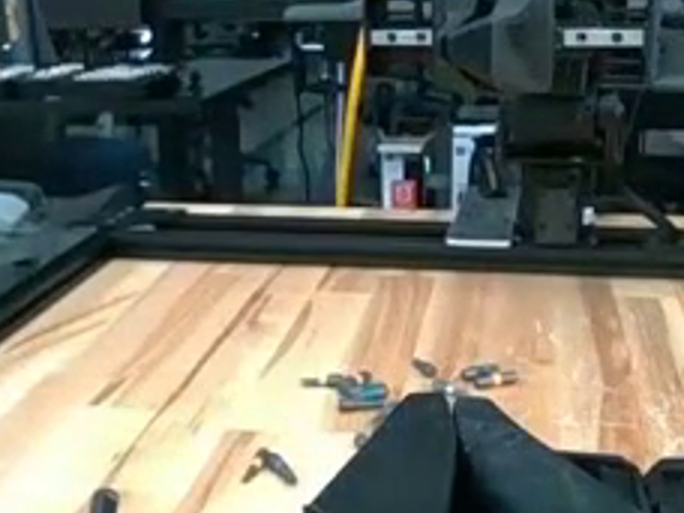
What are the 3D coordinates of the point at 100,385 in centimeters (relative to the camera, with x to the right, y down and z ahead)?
(-14.8, 7.9, 59.5)

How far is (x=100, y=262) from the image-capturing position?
85.1cm

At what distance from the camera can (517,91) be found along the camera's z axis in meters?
0.57

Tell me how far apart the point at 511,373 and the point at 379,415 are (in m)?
0.10

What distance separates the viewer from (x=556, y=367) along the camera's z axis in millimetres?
591

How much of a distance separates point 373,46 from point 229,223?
1.044 feet

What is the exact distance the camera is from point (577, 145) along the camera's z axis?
2.357 ft

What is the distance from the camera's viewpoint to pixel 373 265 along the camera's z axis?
805 millimetres

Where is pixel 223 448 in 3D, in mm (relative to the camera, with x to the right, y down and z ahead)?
(-63, 101, 510)

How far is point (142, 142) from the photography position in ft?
8.04

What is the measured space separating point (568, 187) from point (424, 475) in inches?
26.63

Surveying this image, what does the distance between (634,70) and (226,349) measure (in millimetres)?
310

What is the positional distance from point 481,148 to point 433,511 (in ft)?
2.63

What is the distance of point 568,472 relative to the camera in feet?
0.27

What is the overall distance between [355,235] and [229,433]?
1.157 feet

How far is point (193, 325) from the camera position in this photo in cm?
68.7

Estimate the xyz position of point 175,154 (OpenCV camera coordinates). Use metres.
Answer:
(-0.407, -0.248, 2.382)

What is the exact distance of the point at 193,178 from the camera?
2.39 meters
